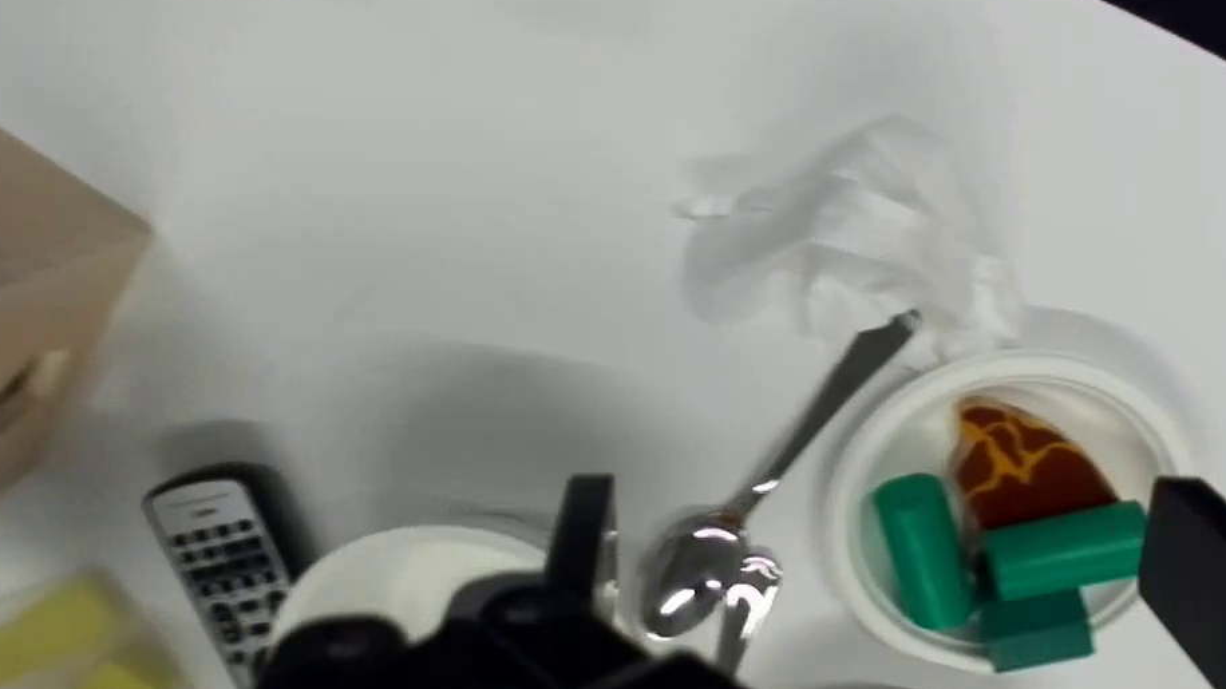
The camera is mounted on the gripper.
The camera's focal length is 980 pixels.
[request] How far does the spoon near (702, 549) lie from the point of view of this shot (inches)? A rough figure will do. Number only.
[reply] 17
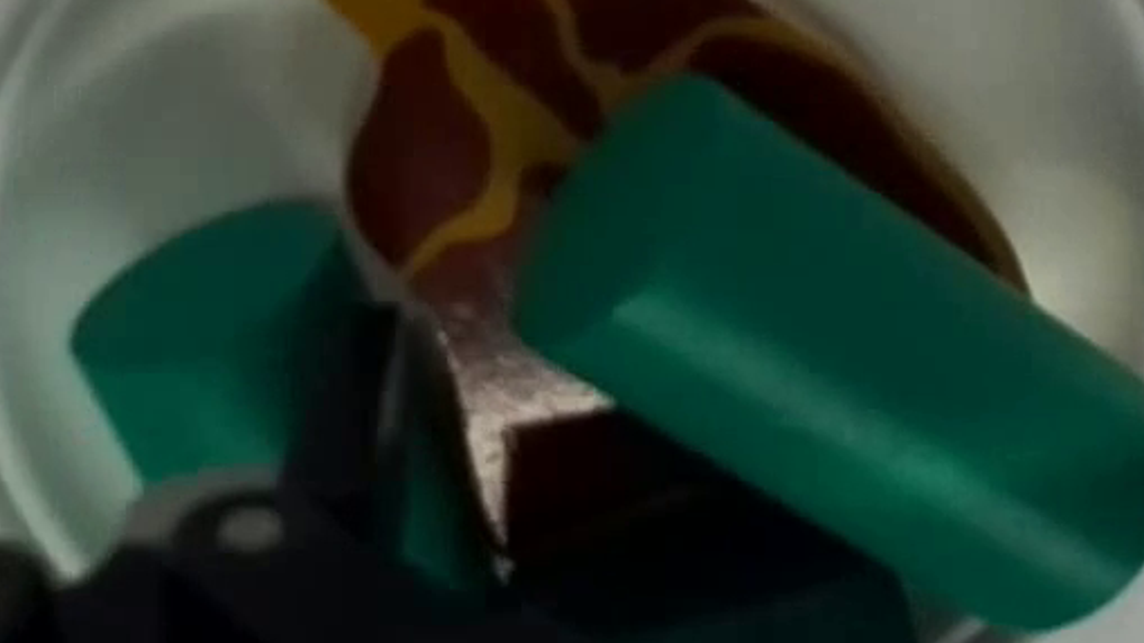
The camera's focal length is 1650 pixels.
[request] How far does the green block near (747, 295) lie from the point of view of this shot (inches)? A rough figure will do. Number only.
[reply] 6
